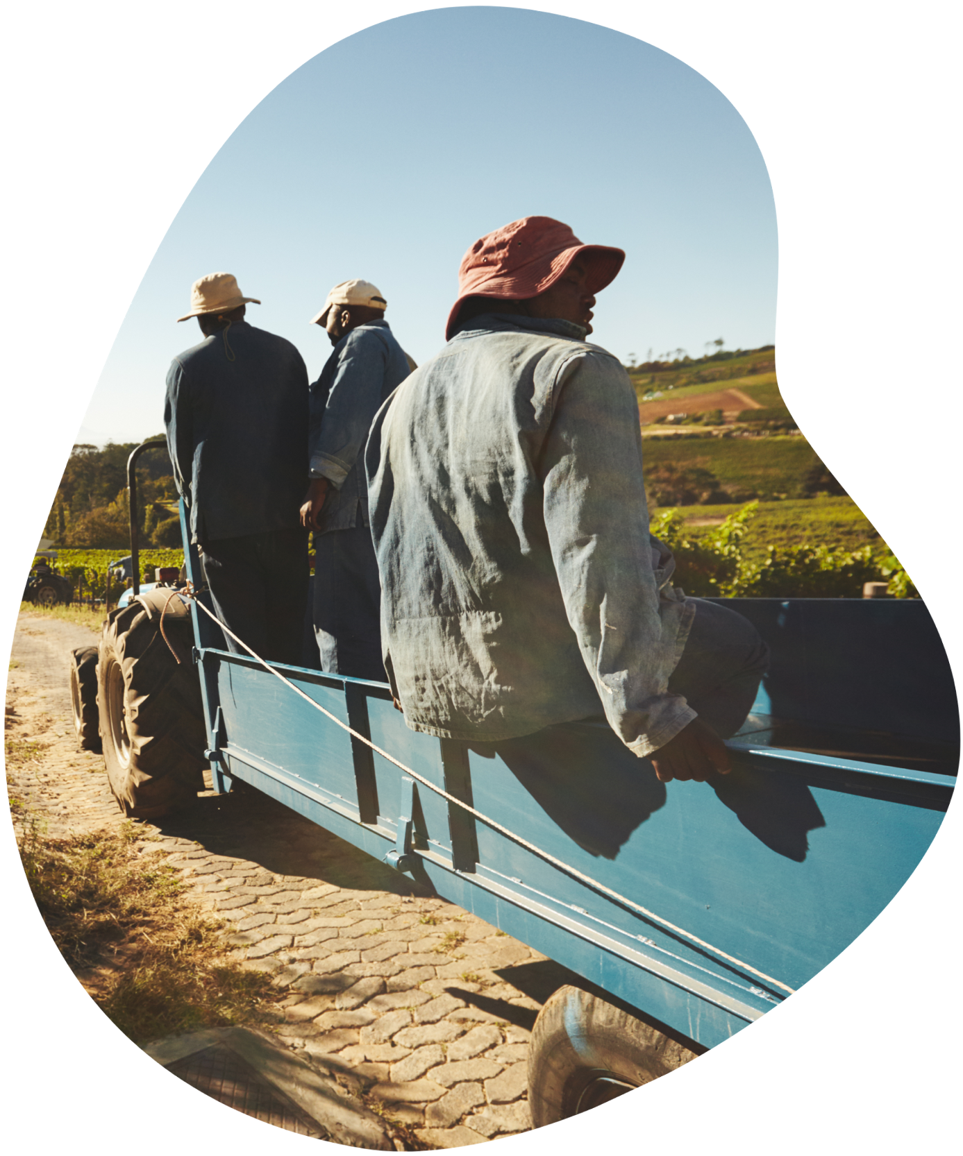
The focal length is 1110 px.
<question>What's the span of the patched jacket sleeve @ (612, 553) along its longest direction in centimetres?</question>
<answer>It's 62 cm long.</answer>
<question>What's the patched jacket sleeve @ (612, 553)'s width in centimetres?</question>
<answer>About 15 cm.</answer>
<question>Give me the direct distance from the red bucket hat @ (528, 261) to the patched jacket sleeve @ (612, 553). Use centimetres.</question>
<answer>~55 cm</answer>
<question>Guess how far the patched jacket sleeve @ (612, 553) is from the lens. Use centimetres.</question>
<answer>It's 166 cm away.</answer>
